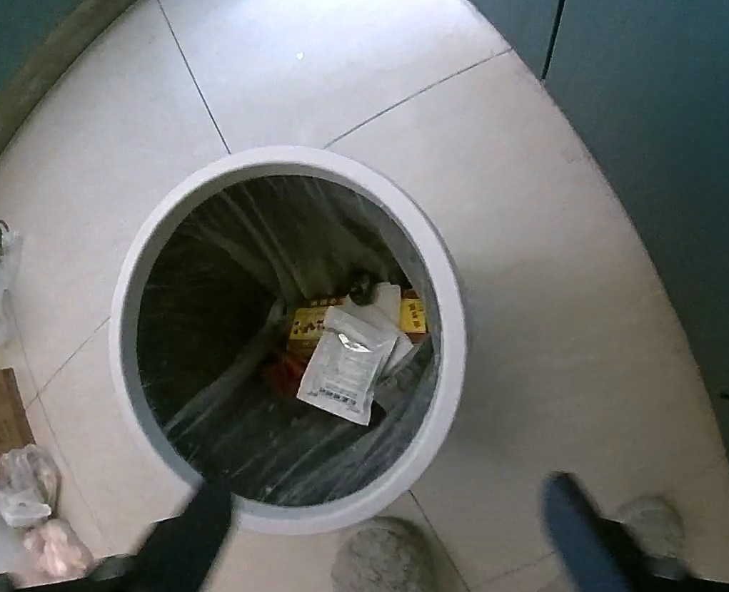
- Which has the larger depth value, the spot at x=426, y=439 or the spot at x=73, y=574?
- the spot at x=73, y=574
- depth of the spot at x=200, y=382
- The camera is 34.9 cm from the spot at x=200, y=382.
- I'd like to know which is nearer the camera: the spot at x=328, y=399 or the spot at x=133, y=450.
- The spot at x=328, y=399.
